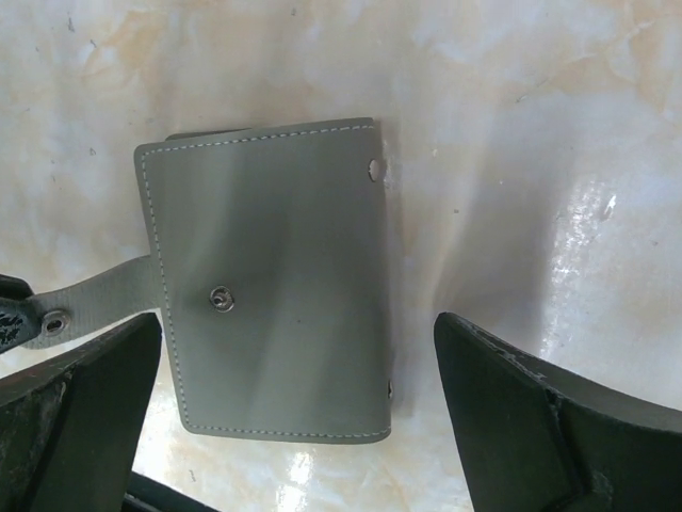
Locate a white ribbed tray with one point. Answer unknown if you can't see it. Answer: unknown
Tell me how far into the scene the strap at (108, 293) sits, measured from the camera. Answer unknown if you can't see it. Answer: About 5.8 inches
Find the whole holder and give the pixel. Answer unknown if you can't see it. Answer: (273, 245)
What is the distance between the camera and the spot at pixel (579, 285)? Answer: About 5.7 inches
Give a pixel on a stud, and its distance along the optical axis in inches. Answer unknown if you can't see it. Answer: (222, 299), 5.9 inches
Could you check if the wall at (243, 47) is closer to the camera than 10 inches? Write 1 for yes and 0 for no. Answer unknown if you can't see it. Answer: unknown
